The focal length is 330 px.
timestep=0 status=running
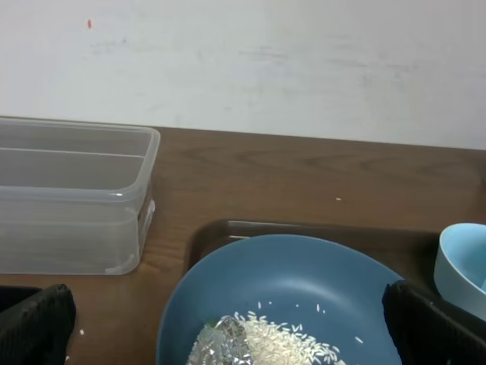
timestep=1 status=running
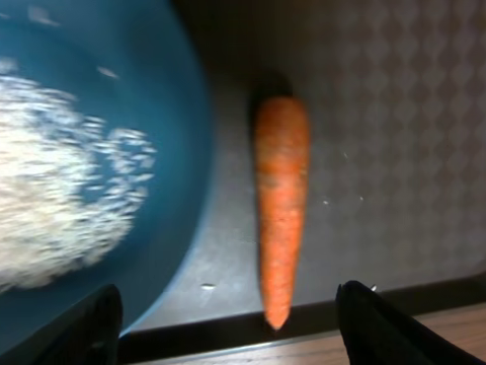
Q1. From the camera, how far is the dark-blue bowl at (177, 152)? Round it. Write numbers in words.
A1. Sixteen centimetres.

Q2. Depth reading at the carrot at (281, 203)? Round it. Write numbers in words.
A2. Seventeen centimetres.

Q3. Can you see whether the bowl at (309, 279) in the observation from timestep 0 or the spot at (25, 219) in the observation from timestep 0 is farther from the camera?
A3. The bowl at (309, 279) in the observation from timestep 0.

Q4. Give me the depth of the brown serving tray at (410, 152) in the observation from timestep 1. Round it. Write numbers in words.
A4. Twenty centimetres.

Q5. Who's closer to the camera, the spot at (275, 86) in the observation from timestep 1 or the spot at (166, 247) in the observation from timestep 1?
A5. The spot at (166, 247) in the observation from timestep 1.

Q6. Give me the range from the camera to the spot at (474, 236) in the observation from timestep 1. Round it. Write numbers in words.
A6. Twenty-two centimetres.

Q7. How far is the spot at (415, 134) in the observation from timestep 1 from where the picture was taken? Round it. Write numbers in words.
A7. Twenty centimetres.

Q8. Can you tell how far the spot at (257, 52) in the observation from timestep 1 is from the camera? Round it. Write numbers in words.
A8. Eighteen centimetres.

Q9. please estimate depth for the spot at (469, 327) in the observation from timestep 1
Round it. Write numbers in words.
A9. Twenty-four centimetres.

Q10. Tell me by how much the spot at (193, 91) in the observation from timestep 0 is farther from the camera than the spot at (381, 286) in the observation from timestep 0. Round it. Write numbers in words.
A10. Thirty centimetres.

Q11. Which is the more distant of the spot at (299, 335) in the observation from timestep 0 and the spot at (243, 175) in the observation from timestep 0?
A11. The spot at (243, 175) in the observation from timestep 0.

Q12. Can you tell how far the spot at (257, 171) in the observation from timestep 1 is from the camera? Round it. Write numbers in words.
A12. Seventeen centimetres.

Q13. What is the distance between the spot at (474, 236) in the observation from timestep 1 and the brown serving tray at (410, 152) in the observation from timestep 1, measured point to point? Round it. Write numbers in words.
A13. Eight centimetres.

